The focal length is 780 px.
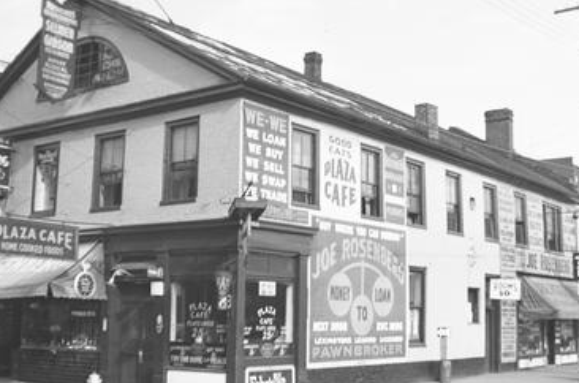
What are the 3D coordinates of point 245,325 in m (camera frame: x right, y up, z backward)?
(-0.78, -2.41, -14.19)

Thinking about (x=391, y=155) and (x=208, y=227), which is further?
(x=391, y=155)

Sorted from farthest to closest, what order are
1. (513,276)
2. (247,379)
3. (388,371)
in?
(513,276) > (388,371) > (247,379)

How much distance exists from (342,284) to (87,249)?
5.10 m

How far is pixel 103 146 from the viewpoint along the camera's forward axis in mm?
15923

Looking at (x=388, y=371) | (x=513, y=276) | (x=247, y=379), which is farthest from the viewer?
(x=513, y=276)

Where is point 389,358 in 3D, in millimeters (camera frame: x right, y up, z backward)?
(2178, -3615, -16957)

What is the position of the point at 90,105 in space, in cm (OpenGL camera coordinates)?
(-395, 172, -1573)

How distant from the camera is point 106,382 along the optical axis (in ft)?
47.4

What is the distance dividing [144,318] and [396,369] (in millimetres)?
5739

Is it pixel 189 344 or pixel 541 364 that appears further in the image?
pixel 541 364

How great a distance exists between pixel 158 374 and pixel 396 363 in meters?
5.45

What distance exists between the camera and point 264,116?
14.7m

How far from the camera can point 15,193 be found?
629 inches

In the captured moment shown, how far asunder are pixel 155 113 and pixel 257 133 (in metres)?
2.19

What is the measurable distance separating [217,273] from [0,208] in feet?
15.9

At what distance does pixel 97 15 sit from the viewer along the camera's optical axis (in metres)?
14.9

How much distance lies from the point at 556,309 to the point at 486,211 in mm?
4274

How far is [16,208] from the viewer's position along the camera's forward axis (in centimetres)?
1613

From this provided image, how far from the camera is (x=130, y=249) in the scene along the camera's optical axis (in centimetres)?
1511

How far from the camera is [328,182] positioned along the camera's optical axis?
15859 mm

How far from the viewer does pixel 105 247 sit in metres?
15.3

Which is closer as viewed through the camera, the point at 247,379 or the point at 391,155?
the point at 247,379
